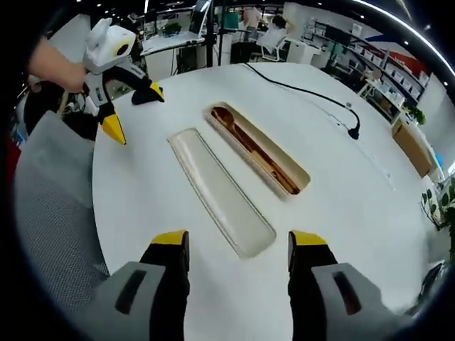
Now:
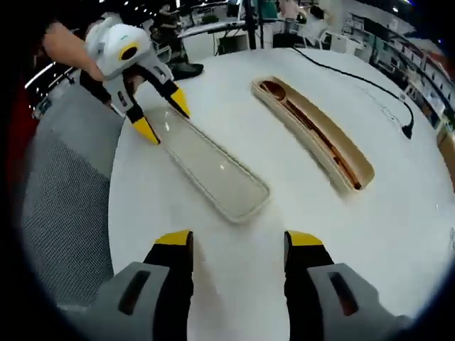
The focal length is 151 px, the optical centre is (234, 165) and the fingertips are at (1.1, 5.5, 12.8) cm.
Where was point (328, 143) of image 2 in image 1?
[269, 159]
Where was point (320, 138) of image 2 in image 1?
[261, 157]
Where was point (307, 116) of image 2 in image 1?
[251, 138]
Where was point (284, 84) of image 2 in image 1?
[232, 109]
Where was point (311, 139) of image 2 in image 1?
[252, 159]
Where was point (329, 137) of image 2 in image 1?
[270, 154]
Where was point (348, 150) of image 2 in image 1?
[287, 163]
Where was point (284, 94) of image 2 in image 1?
[232, 119]
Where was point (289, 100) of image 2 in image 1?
[237, 124]
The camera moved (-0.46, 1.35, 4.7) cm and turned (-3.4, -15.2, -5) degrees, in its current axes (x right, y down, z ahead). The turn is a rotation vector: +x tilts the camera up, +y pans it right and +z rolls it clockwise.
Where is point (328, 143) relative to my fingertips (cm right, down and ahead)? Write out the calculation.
In image 1: (269, 159)
Lens distortion: too large to triangulate
Estimated depth ~ 16.4 cm
Right of the camera ~ 12.0 cm
Down from the camera ~ -2.9 cm
From the fingertips = (right, down, depth) - fingertips = (12.0, -2.9, 16.4) - (1.1, 5.5, 12.8) = (10.9, -8.4, 3.6) cm
Between the fingers? no
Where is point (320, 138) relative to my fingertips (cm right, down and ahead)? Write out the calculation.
In image 1: (261, 157)
Lens distortion: too large to triangulate
Estimated depth ~ 16.5 cm
Right of the camera ~ 10.8 cm
Down from the camera ~ -3.4 cm
From the fingertips = (right, down, depth) - fingertips = (10.8, -3.4, 16.5) - (1.1, 5.5, 12.8) = (9.7, -8.9, 3.7) cm
Between the fingers? no
